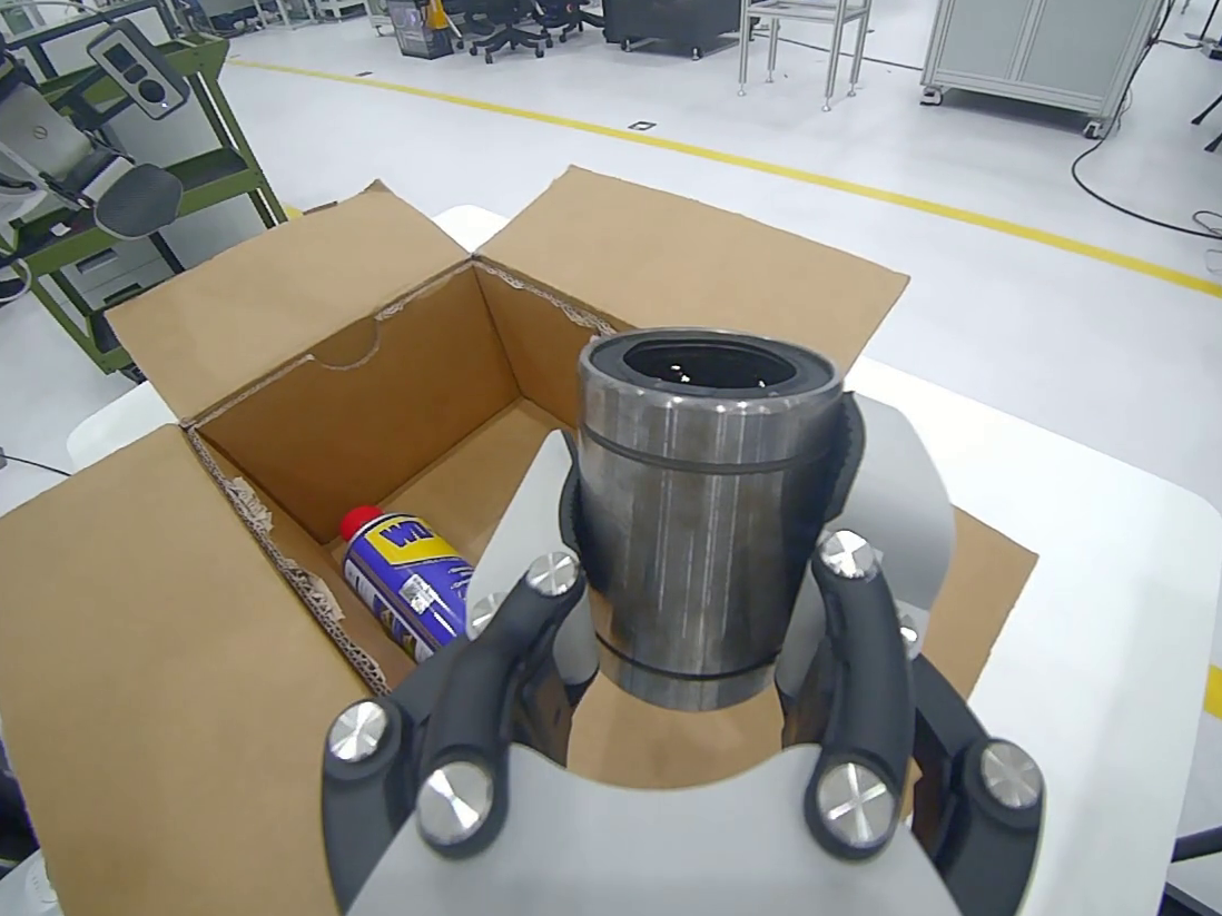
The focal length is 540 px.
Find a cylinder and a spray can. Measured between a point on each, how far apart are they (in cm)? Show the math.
Cylinder: at (699, 528), depth ≈ 9.0 cm
Spray can: at (405, 579), depth ≈ 34.0 cm
Gap across the image ≈ 19.2 cm
Depth gap = 34.0 − 9.0 = 25.0 cm
Distance = √(gap across the image² + depth gap²) = √(19.2² + 25.0²) = 31.5 cm
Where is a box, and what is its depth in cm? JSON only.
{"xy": [265, 340], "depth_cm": 35.5}
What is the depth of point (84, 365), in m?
1.575
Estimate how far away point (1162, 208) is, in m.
2.003
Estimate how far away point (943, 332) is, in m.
1.561
